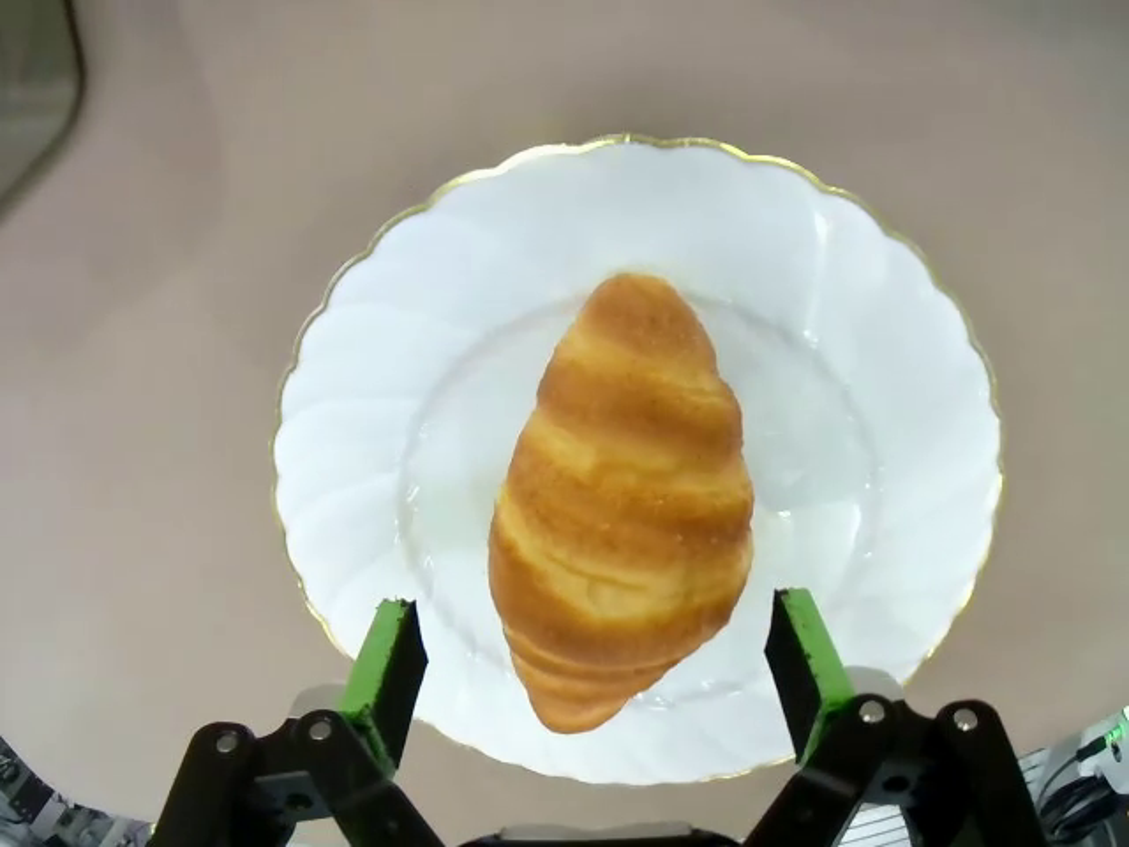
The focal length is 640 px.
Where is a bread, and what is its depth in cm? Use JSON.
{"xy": [621, 496], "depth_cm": 13.8}
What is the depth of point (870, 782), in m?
0.07
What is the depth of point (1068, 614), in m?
0.19
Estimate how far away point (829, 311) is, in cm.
14.7
